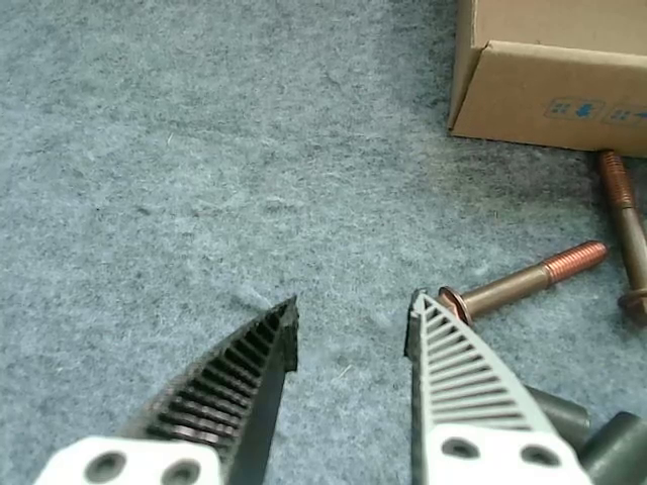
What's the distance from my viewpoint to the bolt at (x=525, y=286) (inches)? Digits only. 6.8
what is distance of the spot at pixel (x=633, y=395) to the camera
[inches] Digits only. 6.4
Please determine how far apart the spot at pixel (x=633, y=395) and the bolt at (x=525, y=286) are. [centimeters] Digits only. 5.2
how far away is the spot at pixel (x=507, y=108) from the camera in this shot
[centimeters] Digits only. 18.3
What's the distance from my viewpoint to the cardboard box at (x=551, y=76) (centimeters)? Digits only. 16.4
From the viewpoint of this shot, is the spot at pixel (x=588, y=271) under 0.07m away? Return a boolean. false
